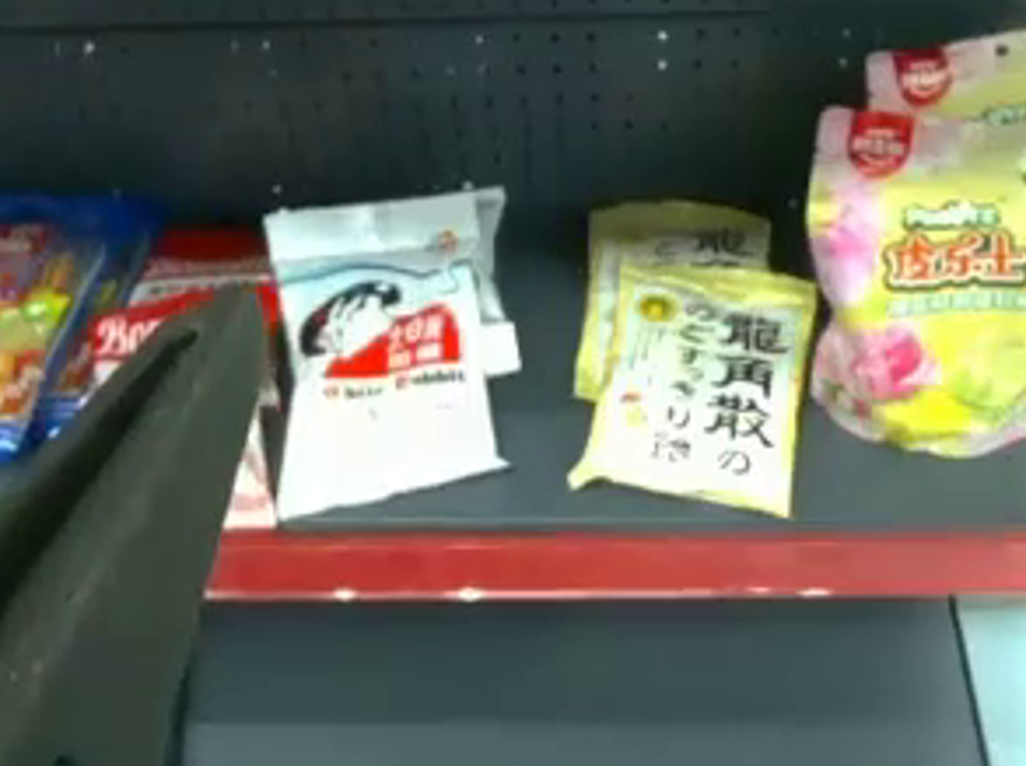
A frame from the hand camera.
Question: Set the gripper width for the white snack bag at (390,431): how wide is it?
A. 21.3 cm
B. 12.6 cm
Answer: B

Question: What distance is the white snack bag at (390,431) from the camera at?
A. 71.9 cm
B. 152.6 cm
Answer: A

